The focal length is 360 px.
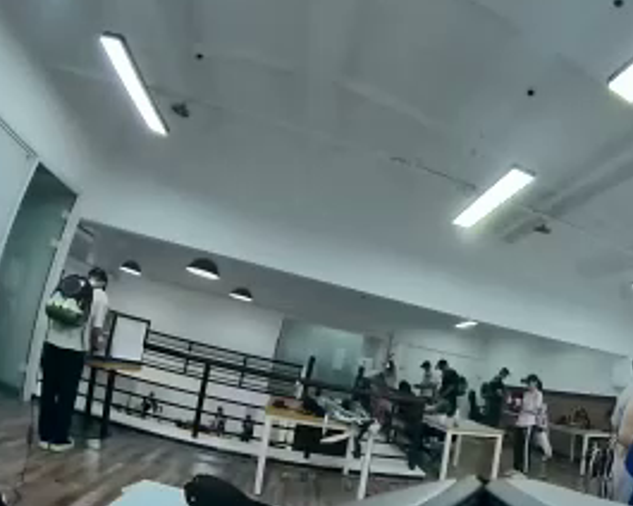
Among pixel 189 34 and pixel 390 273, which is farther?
pixel 390 273

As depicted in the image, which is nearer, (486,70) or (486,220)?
(486,70)

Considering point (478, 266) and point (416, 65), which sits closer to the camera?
point (416, 65)

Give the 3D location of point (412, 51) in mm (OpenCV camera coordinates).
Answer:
(653, -1668, 2781)

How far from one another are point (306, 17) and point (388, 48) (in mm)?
710

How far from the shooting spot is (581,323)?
432.8 cm

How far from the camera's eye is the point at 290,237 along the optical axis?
181.27 inches

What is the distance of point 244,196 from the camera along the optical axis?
4.72 m

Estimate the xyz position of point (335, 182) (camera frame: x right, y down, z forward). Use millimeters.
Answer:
(219, -894, 4771)

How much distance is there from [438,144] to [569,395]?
493.6 cm

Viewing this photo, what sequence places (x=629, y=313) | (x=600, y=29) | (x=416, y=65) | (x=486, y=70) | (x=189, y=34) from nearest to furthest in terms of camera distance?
(x=600, y=29), (x=486, y=70), (x=416, y=65), (x=189, y=34), (x=629, y=313)

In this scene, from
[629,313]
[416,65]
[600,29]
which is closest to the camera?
[600,29]

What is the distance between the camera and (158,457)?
334.4 centimetres

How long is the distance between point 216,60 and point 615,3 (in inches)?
136.46

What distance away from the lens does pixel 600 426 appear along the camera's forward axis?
162.53 inches

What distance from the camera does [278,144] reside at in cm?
453.7

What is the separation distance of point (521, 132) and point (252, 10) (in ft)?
8.52

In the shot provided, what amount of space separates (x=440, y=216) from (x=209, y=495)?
4.49 metres

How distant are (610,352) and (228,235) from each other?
18.978 feet

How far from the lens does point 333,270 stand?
449.9 centimetres

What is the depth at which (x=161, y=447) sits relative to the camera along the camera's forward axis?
3.65 m

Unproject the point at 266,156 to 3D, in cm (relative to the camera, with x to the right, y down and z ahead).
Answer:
(-65.2, -119.8, 482.0)

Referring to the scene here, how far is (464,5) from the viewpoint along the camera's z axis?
220.9 cm
